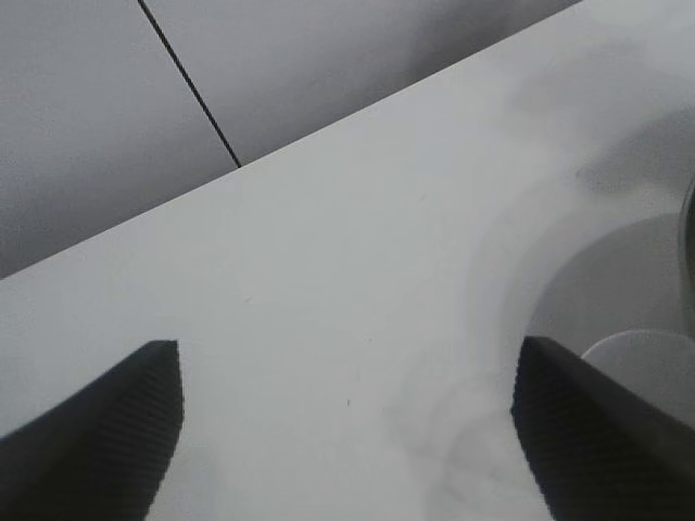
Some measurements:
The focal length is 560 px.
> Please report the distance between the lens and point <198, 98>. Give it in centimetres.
approx. 47.1cm
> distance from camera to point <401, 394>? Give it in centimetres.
approx. 32.3cm
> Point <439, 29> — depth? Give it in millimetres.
approx. 518mm
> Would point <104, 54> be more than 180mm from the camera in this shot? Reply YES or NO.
YES
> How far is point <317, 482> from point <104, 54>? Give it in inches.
approx. 12.6in
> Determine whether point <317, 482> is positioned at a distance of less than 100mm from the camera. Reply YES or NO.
NO
